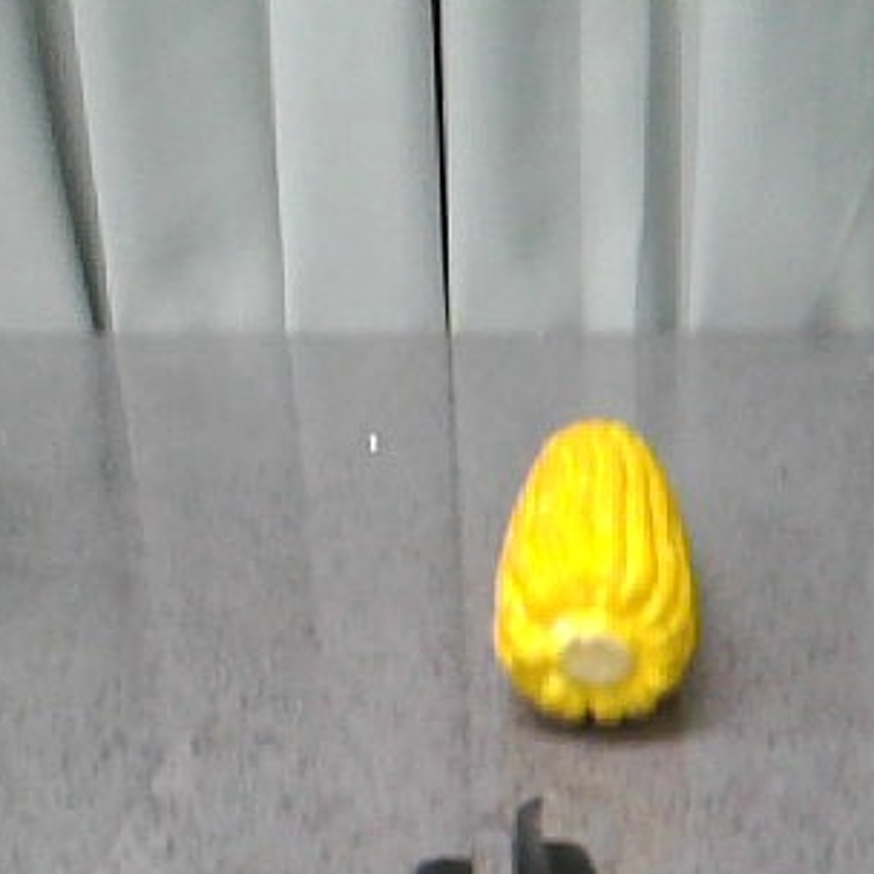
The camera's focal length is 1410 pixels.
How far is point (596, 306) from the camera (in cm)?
76.9
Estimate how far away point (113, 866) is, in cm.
30.7
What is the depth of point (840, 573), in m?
0.446
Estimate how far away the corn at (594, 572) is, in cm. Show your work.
Real size ≈ 4.9 cm
Endpoints: (498, 572), (694, 572)
Apparent size = 694 - 498 = 196 px
Depth = focal length · real size / apparent size = 1410 · 4.9 / 196 = 35.3 cm
